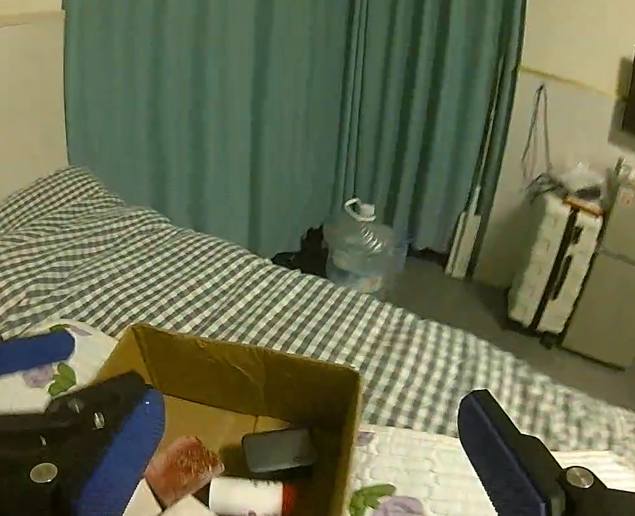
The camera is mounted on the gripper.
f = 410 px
Camera-to-spot at 350,453 range? 0.26 m
does the camera sit more than 3 m from the spot at 613,271
Reply YES or NO. NO
From where the camera sits, does the spot at 360,346 lie nearer than the spot at 452,213? Reply YES or NO. YES
In terms of distance to the camera, which is greater: the spot at 192,79 or the spot at 596,165? The spot at 596,165
Estimate how far from the lens the spot at 179,217 is. 1.41 m
